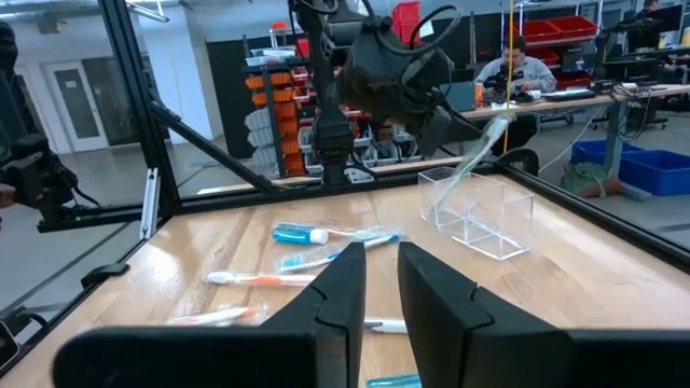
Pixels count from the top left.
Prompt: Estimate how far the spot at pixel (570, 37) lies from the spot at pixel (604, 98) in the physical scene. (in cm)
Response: roughly 185.0 cm

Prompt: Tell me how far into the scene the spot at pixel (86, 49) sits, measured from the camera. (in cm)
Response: Somewhere near 425.7 cm.

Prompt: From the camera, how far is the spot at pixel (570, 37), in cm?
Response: It's roughly 366.7 cm from the lens.

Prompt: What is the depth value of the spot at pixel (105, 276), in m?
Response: I'd say 0.508 m.

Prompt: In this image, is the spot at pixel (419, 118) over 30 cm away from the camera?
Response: Yes.

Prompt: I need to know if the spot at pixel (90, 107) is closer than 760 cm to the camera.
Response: Yes.

